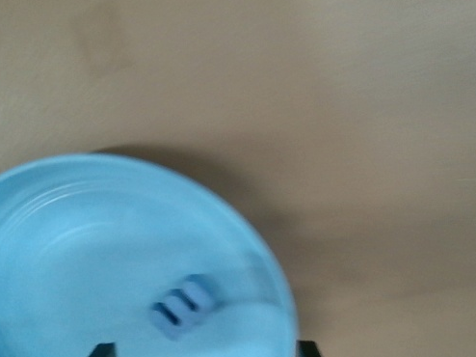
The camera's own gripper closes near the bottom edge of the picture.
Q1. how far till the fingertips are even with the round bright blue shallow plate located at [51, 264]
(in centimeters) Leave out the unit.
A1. 4.7

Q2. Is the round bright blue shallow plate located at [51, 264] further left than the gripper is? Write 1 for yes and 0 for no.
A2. 1

